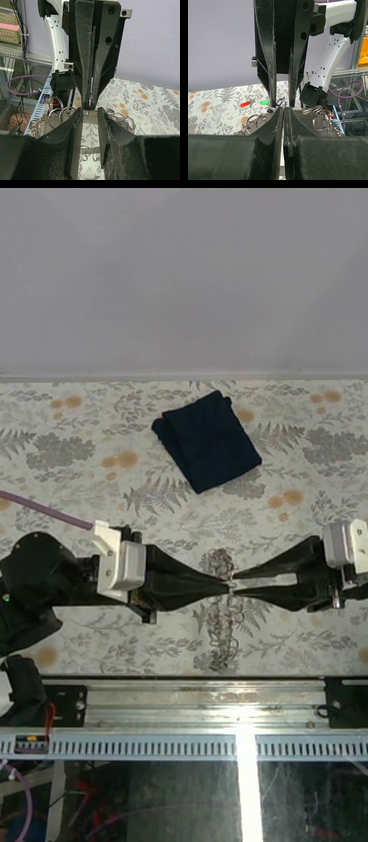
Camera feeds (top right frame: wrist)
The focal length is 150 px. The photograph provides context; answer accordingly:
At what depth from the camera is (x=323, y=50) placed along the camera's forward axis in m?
0.739

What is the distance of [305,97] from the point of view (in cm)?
48.6

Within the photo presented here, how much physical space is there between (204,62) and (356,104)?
2.549 feet

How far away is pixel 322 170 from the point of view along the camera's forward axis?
28 mm

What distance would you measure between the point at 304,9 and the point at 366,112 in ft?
1.708

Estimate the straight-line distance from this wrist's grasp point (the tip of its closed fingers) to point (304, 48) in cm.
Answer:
8.2

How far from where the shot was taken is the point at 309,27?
0.162 meters

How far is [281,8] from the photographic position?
0.163 metres

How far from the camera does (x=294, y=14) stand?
0.540ft

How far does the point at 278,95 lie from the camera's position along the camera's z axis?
2.317ft

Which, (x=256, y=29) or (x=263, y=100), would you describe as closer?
(x=256, y=29)

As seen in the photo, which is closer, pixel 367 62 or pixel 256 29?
pixel 256 29

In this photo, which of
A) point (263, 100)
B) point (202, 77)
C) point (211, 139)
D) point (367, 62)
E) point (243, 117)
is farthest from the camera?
point (202, 77)

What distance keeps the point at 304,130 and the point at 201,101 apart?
814 mm

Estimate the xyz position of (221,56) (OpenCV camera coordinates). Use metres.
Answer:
(-0.293, -0.173, 0.777)

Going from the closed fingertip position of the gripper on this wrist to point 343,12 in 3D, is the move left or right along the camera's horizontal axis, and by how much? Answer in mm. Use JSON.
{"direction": "right", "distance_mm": 172}

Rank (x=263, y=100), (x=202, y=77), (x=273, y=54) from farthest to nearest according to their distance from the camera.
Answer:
(x=202, y=77) > (x=263, y=100) > (x=273, y=54)

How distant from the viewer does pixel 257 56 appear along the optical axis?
0.641 ft

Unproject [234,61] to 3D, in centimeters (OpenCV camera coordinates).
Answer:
(-23.0, -14.9, 79.4)

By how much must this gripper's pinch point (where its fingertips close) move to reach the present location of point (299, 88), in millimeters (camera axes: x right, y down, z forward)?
(106, -29, 581)

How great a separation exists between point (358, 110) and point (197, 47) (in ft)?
2.626

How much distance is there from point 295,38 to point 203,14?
2.155 feet

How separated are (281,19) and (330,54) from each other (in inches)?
13.55

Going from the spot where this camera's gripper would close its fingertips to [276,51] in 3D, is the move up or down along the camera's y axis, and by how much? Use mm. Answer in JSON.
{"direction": "up", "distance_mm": 72}

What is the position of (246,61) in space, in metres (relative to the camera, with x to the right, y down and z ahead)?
(-0.166, -0.149, 0.792)

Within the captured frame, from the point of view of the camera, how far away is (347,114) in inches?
21.51
